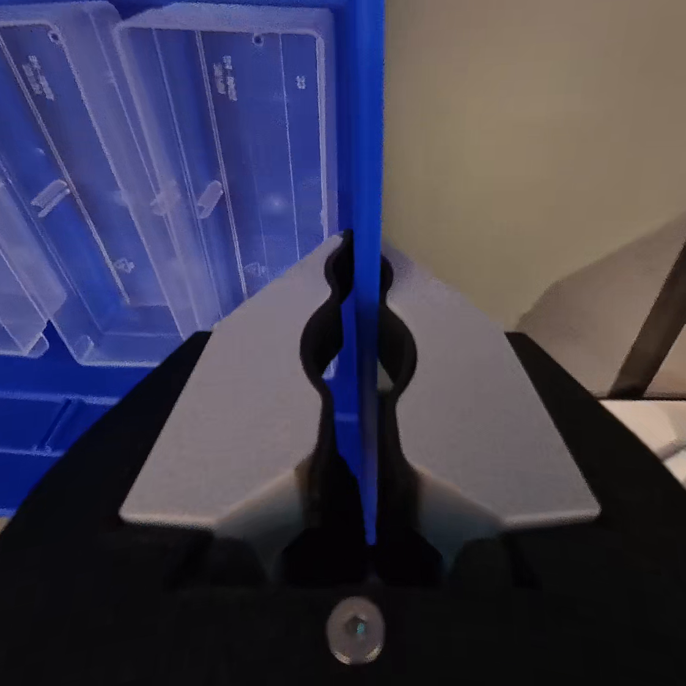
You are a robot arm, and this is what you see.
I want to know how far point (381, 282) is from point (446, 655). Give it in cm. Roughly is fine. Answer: 8 cm
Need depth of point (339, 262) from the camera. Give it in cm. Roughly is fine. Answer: 12 cm
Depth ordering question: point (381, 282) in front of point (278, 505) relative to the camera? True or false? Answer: false
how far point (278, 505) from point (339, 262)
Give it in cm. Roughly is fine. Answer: 6 cm
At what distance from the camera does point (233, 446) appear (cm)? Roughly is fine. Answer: 8 cm
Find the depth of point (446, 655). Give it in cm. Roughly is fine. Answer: 5 cm
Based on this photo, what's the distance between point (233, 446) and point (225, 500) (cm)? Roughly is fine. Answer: 1 cm
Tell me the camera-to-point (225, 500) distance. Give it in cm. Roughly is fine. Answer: 7 cm
